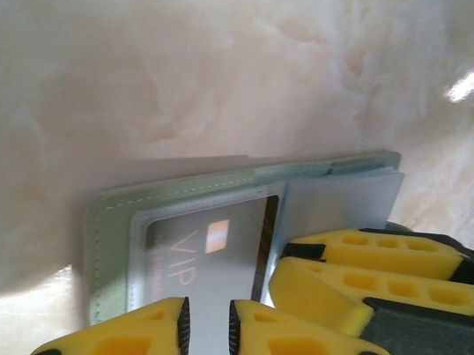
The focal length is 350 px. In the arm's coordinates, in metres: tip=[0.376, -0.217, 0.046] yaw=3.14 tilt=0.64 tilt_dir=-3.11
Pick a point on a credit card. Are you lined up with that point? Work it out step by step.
Credit card: pixel (196, 261)
Where the gripper would land if lowered straight down: (170, 274)
Error right in the picture ~ 0.010 m
Error up in the picture ~ 0.001 m
Picture right, in the arm's axes = (cos(yaw), sin(yaw)) = (cos(3.14), sin(3.14)) = (-1.000, 0.002)
Picture up, in the arm's axes = (-sin(yaw), cos(yaw)) = (-0.002, -1.000)
Move = error right * picture right + error up * picture up = 0.010 * (-1.000, 0.002) + 0.001 * (-0.002, -1.000) = (-0.010, -0.001) m
Goal = tip + move = (0.376, -0.217) + (-0.010, -0.001) = (0.366, -0.218) m
Length of the move = sqrt((-0.010)**2 + (-0.001)**2) = 0.010 m
Lined up (within 0.02 m)? 0.010 < 0.02, so yes
